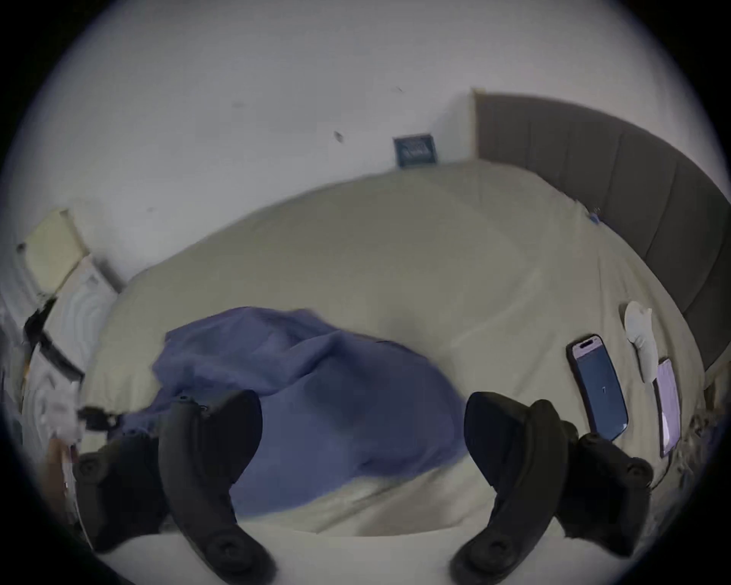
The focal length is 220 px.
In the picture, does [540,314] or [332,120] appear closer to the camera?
[540,314]

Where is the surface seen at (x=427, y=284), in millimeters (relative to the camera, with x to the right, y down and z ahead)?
(88, -12, 301)

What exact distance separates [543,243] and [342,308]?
35.8 cm

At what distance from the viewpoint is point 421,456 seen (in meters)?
0.159

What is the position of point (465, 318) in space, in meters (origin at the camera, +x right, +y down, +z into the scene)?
(0.125, 0.032, 0.249)

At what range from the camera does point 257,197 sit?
0.788m

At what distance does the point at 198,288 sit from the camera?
1.554 feet

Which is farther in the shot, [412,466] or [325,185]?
[325,185]

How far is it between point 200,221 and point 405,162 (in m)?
0.965

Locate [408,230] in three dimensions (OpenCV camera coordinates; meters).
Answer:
(0.083, -0.120, 0.402)

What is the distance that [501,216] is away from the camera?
1.190ft

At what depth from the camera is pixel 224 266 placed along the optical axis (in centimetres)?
51.3

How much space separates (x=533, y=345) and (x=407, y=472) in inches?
7.75

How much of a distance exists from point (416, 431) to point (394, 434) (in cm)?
2.0

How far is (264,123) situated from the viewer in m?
0.598

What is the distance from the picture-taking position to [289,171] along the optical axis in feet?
2.468

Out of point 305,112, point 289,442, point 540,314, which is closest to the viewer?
point 289,442

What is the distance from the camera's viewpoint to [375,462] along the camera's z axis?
0.158m

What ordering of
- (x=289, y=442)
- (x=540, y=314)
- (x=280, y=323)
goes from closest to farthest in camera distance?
1. (x=289, y=442)
2. (x=540, y=314)
3. (x=280, y=323)

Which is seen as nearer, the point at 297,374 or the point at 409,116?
the point at 297,374

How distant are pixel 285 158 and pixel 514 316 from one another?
899 mm

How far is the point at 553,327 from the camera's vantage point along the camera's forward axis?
8.02 inches

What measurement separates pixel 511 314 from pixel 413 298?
0.441ft
